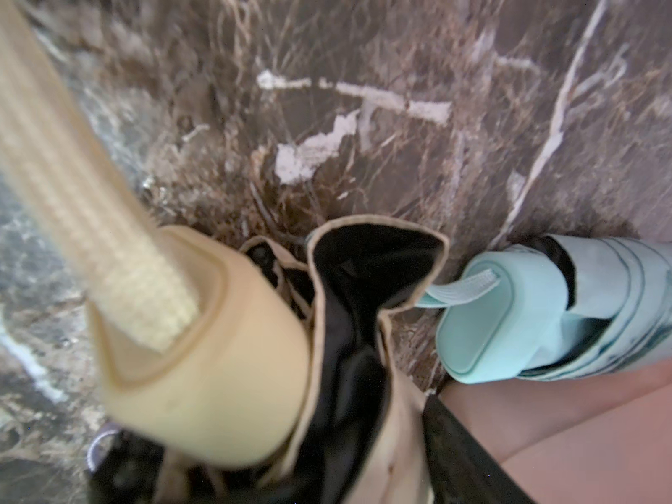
pixel (331,187) depth value (inches): 3
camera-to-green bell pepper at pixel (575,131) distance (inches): not in view
